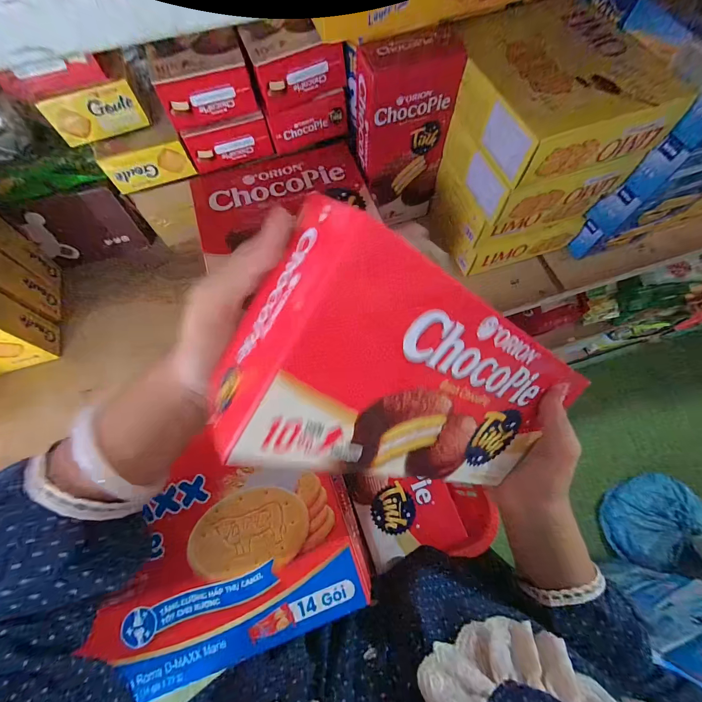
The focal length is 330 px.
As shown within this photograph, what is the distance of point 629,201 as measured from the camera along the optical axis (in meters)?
0.436

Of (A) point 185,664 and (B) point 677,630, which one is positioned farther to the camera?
(B) point 677,630

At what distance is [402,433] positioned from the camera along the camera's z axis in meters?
0.186

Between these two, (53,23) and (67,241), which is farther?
(67,241)

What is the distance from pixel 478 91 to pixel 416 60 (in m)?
0.080

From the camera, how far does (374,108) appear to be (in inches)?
15.51

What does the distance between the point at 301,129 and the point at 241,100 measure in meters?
0.085

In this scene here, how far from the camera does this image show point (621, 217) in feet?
1.510

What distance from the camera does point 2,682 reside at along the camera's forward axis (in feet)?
0.548

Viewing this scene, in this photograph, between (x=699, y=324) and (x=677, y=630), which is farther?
(x=699, y=324)

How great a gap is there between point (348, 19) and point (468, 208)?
0.257 meters

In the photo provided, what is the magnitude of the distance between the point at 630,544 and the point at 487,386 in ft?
5.282

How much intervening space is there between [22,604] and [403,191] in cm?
57.9

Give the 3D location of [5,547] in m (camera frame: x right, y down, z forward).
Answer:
(-0.183, 0.104, 0.173)

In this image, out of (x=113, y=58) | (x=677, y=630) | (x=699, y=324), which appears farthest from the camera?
(x=699, y=324)

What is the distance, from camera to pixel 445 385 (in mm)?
181

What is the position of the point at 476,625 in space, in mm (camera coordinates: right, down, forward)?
(87, 191, 227)

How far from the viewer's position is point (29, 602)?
0.563 ft

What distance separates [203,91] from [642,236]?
69.3 cm

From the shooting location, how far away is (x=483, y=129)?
379mm

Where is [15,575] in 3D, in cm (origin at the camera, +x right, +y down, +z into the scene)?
(-17.6, 11.8, 17.1)

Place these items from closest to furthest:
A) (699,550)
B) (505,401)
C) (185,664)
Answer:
1. (505,401)
2. (185,664)
3. (699,550)

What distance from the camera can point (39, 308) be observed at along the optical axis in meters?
0.483
